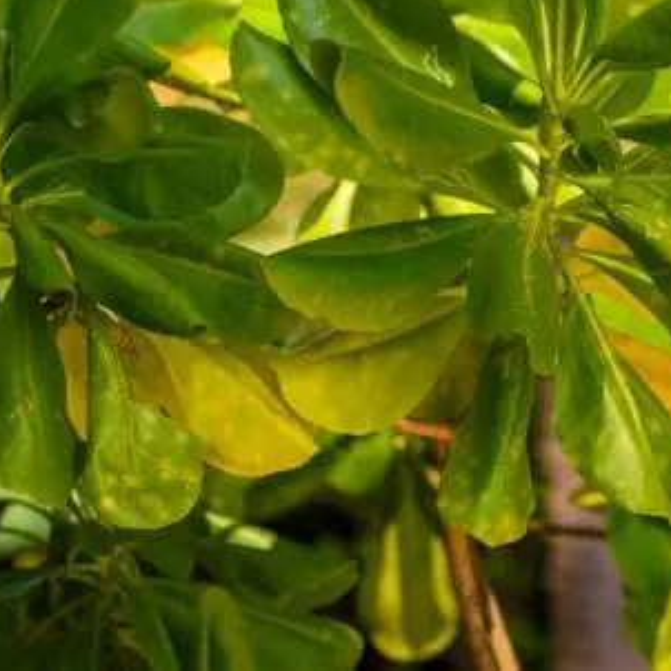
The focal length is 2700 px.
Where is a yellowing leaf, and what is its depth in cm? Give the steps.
Pixel: (201, 398)
Endpoints: (58, 341), (316, 445)
Apparent span = √((316 − 58)² + (445 − 341)²) = 278 px
True span ≈ 11.4 cm
Distance from the camera = focal length × true span / apparent span = 2700 × 11.4 / 278 = 110.7 cm
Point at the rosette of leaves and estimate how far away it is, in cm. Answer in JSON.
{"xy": [538, 141], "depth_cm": 107.1}
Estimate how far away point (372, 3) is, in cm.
103.6
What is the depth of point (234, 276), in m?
1.062
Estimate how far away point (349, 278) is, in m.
1.020
